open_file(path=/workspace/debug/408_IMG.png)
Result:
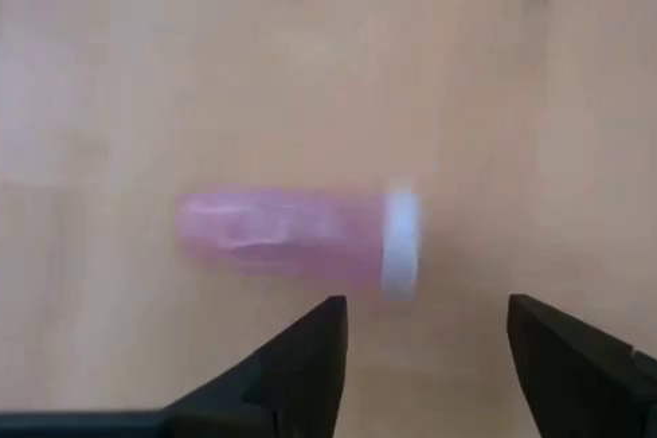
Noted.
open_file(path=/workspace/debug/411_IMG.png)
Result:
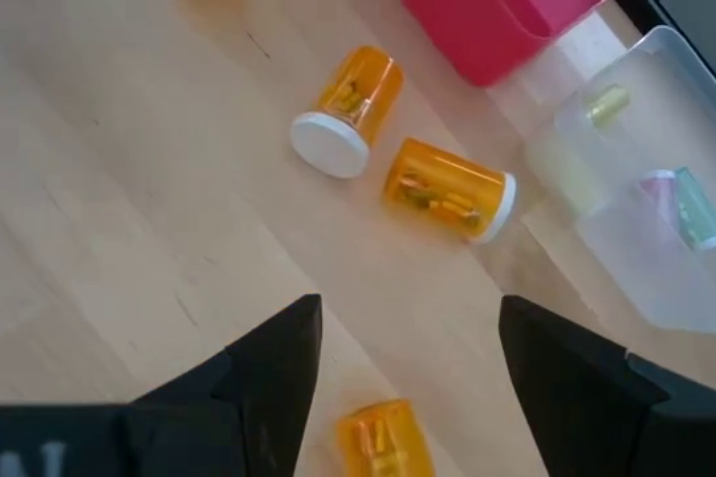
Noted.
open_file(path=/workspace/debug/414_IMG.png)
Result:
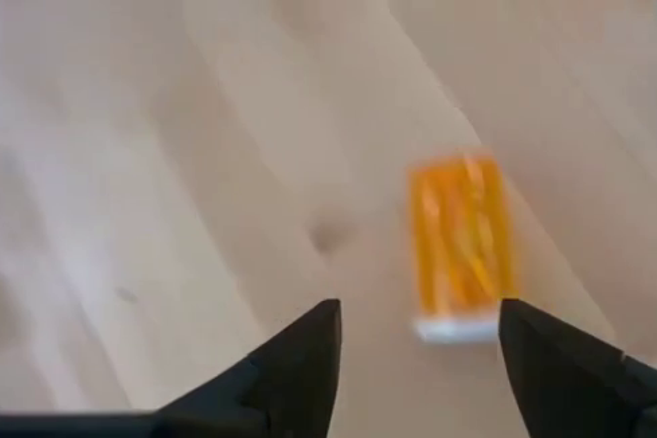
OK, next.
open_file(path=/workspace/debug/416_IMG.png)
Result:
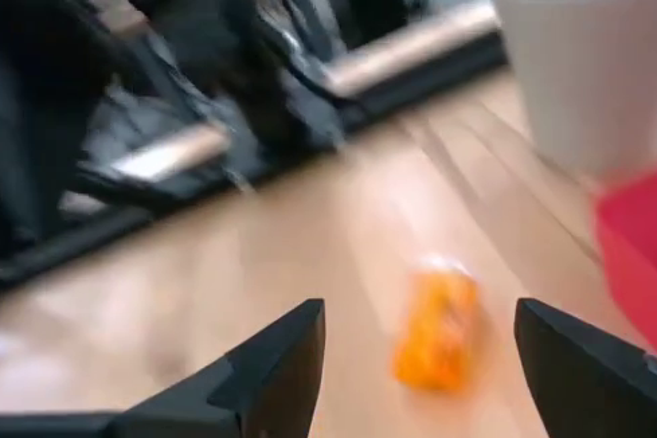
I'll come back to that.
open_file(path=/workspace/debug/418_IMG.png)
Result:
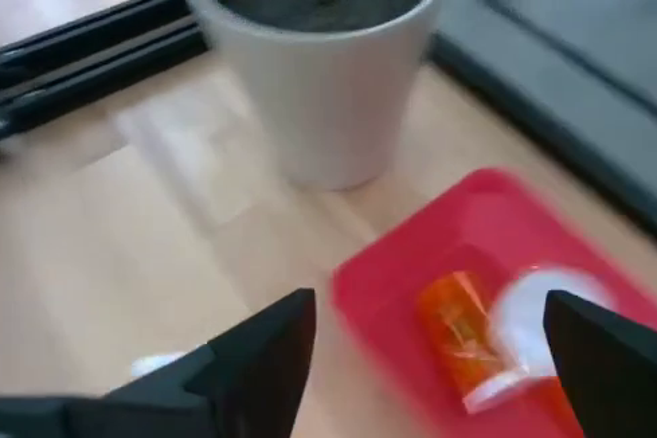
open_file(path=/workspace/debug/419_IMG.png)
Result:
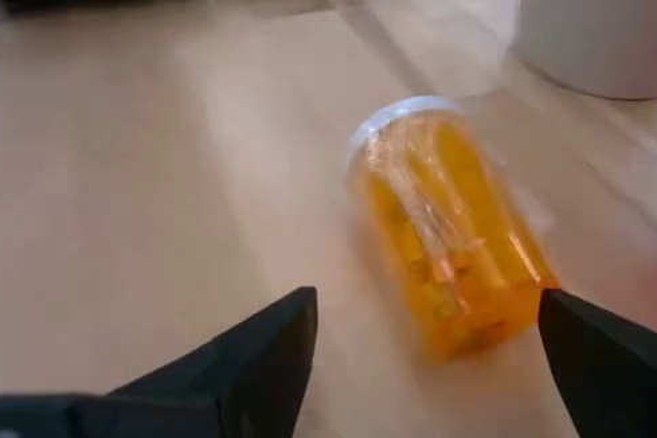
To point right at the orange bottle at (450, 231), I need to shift 7 mm to the right and 17 mm up.
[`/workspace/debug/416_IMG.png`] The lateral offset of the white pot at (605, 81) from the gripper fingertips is 124 mm to the right.
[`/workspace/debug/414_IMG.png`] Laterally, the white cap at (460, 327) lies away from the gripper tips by 16 mm to the right.
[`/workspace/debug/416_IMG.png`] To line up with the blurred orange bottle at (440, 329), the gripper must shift right.
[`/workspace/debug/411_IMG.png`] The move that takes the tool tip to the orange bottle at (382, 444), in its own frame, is 8 mm to the left, 115 mm down and 67 mm forward.
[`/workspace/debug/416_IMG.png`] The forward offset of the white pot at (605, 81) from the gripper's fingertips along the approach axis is 190 mm.
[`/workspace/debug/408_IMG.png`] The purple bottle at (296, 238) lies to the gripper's left.
